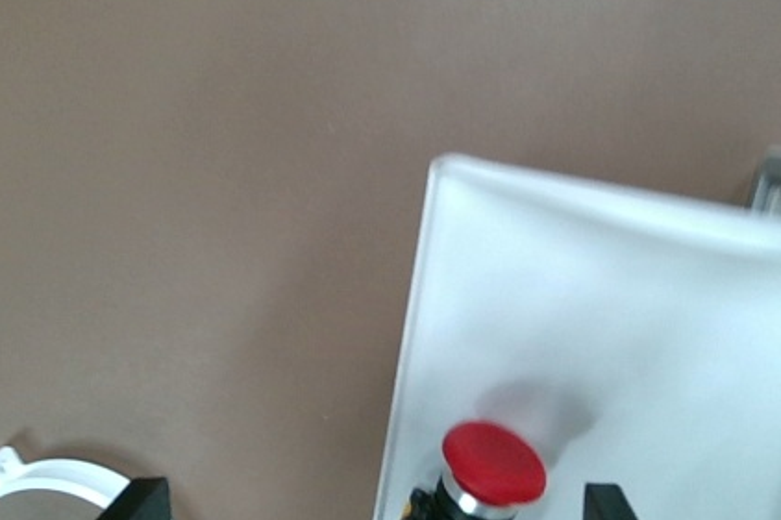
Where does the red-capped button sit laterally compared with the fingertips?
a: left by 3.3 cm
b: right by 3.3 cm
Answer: b
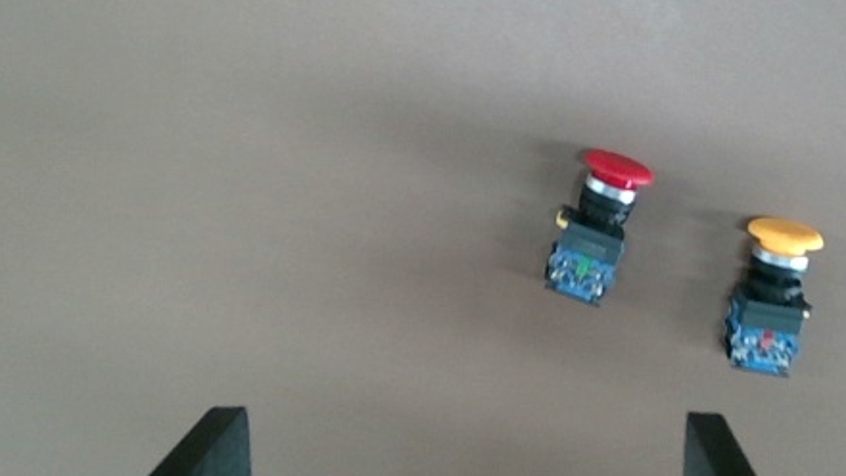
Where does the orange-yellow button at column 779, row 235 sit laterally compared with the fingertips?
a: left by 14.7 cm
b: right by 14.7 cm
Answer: b
